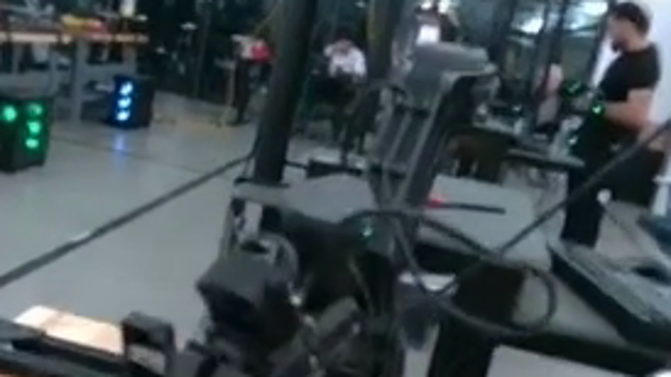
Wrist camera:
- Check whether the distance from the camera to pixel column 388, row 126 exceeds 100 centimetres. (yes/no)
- No
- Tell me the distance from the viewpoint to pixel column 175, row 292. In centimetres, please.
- Roughly 337.5 centimetres
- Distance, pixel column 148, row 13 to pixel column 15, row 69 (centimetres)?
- Roughly 117.4 centimetres
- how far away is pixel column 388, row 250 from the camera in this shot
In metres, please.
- Roughly 0.571 metres
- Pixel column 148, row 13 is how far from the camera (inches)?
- Roughly 237.6 inches
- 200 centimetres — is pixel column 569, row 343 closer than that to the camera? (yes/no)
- Yes
